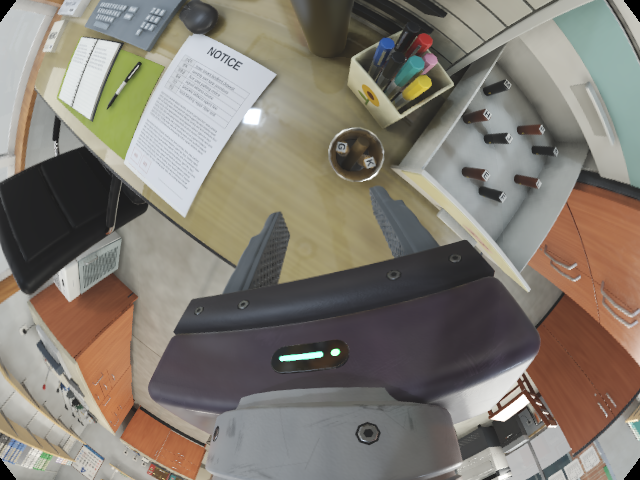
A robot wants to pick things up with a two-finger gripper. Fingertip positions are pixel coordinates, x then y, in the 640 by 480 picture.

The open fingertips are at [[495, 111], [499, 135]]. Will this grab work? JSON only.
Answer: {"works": false, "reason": "finger_hits_object"}

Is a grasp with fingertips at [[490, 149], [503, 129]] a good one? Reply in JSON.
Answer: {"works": true}

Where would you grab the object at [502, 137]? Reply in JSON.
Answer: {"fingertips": [[494, 126], [498, 150]]}

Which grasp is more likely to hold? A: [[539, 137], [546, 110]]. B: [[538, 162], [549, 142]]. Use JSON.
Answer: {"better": "B", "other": "misses"}

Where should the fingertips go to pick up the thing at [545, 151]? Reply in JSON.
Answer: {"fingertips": [[543, 140], [544, 161]]}

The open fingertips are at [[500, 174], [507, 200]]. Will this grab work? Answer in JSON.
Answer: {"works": false, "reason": "misses"}

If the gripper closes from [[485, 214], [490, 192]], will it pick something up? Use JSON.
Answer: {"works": false, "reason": "finger_hits_object"}

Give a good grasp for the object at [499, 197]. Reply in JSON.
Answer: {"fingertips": [[488, 204], [493, 182]]}

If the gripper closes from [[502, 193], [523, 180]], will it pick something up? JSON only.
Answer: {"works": false, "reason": "finger_hits_object"}

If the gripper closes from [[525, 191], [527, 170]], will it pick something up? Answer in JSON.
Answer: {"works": true}

